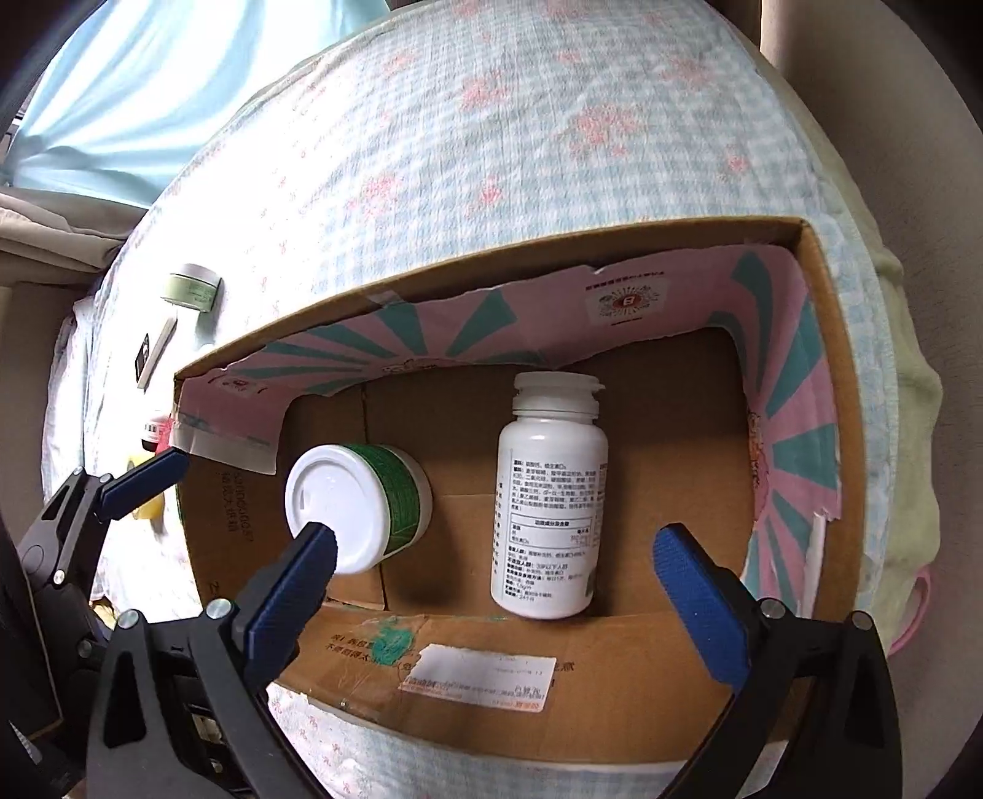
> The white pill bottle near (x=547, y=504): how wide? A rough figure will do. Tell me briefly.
Close to 0.05 metres.
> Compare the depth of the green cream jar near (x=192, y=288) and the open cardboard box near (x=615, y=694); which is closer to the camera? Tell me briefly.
The nearer one is the open cardboard box.
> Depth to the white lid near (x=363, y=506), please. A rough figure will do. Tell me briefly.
0.17 metres.
